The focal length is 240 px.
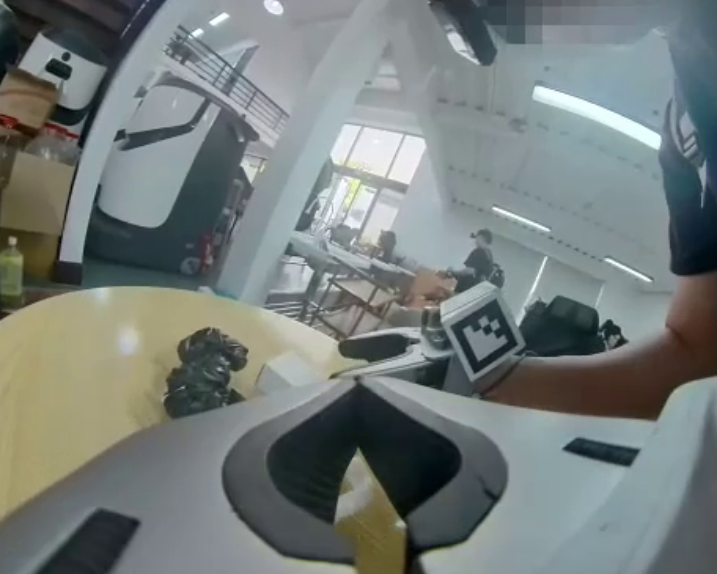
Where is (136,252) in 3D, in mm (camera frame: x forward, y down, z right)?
(990, -146, -1189)

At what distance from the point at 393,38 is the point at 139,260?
8.062 feet

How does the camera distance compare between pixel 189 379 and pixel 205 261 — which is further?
pixel 205 261

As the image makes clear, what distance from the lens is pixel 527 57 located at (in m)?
1.147

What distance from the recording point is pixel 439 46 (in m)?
1.460

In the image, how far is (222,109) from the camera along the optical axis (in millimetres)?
993

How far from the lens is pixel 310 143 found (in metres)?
1.127

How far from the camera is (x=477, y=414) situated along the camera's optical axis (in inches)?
2.85

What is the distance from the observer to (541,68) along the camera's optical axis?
3.852 ft

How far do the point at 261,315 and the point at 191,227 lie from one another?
114.1cm

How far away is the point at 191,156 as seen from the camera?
1.005 m

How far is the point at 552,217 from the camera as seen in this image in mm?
3532

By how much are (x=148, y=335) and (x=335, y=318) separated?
3.860ft

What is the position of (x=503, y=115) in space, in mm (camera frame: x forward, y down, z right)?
(2015, -1880, 1664)

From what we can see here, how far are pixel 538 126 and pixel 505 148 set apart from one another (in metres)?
0.718

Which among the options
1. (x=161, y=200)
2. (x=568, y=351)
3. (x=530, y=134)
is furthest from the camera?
(x=530, y=134)

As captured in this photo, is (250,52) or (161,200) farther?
(250,52)

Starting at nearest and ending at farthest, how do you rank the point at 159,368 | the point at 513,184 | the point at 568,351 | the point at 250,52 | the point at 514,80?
the point at 159,368, the point at 568,351, the point at 514,80, the point at 513,184, the point at 250,52

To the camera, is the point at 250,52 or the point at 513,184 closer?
the point at 513,184

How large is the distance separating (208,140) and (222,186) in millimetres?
285

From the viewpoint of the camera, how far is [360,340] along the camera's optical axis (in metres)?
0.301

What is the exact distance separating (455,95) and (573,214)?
3052 millimetres

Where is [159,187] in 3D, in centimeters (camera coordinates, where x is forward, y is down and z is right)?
(95.2, -48.2, -103.9)
